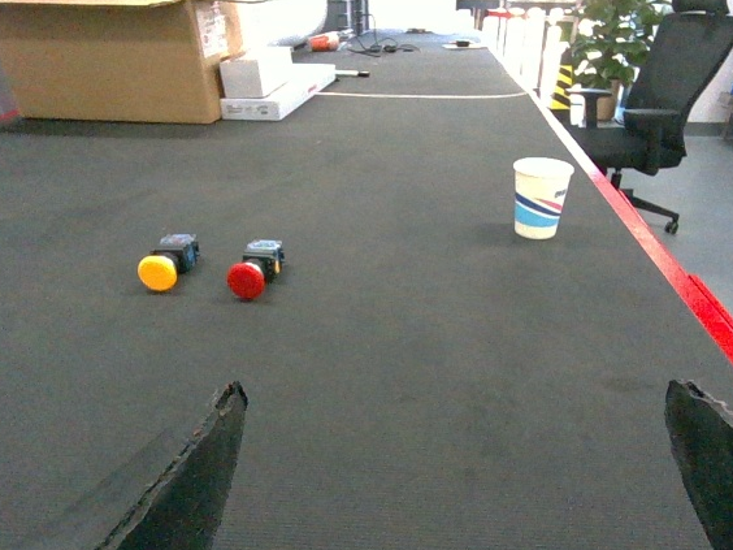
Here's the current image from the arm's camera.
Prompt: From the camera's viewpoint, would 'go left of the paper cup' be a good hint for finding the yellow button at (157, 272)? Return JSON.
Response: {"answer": "yes"}

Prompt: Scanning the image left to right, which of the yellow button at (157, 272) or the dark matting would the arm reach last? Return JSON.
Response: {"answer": "the dark matting"}

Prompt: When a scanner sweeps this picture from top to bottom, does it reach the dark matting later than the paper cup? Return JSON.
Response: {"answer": "yes"}

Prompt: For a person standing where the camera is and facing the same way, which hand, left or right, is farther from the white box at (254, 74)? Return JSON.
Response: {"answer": "right"}

